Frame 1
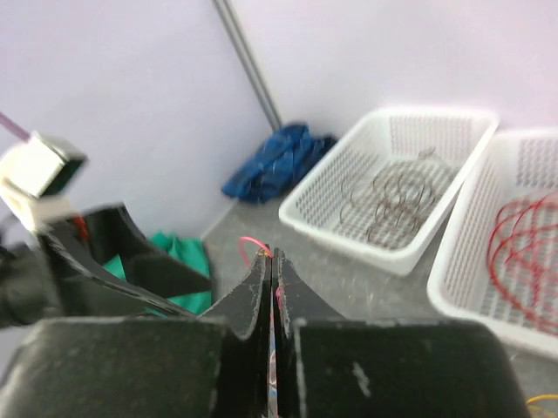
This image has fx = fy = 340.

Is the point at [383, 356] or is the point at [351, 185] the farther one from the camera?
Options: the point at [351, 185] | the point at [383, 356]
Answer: the point at [351, 185]
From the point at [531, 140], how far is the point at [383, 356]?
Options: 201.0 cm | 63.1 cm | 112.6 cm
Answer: 63.1 cm
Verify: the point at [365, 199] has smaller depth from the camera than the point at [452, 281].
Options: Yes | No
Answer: No
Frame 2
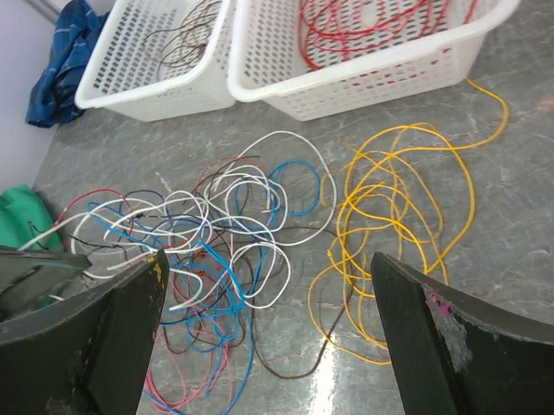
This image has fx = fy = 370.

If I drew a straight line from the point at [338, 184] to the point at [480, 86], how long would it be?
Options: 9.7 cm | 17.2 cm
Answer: 17.2 cm
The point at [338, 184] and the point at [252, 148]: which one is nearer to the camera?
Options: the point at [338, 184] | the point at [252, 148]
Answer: the point at [338, 184]
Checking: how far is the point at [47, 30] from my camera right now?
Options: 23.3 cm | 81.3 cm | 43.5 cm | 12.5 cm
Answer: 81.3 cm
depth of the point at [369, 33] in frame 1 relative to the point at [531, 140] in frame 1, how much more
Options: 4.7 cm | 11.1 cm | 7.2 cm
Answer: 11.1 cm
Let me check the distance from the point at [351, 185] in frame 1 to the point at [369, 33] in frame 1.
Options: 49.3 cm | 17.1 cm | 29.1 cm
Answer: 29.1 cm
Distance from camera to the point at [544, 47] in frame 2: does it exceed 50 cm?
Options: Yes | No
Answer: No
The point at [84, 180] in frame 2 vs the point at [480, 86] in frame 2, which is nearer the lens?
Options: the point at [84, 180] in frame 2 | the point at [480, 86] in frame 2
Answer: the point at [480, 86] in frame 2
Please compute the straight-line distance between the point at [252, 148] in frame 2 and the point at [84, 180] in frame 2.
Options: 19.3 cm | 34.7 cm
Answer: 34.7 cm
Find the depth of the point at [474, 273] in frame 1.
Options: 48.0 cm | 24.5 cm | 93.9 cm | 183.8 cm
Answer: 48.0 cm
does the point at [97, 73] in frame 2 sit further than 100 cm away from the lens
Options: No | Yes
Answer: No
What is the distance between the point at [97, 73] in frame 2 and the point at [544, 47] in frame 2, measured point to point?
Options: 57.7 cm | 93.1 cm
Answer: 57.7 cm
